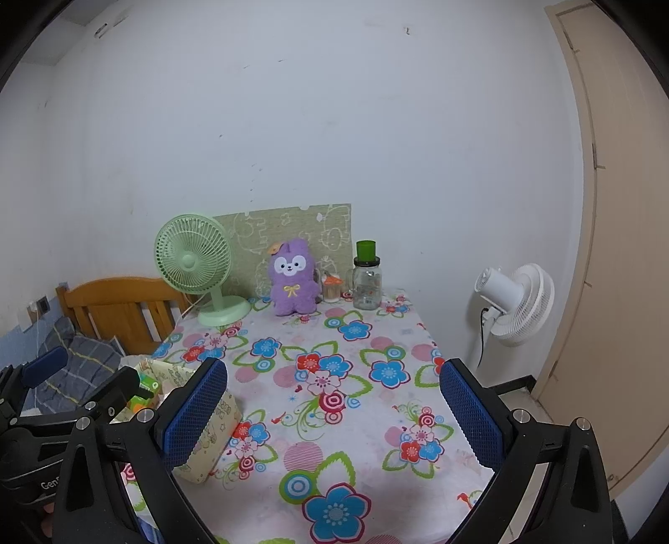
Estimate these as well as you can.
Q1. To slide the pale yellow cartoon-print fabric box at 226,416 away from the centre of the photo, which side of it should you push on, left or right?
A1. right

Q2. To start with the rightmost of the two items in the image, which should the arm pick up, the white fan at 521,299 or the purple plush toy at 296,291?
A2. the white fan

Q3. Would the centre of the photo get closer to the pale yellow cartoon-print fabric box at 226,416 if the pale yellow cartoon-print fabric box at 226,416 were nudged slightly leftward?
A3. no

Q4. Want the white fan at 521,299 farther from the image centre? Push it from which side, right or left?
A4. left

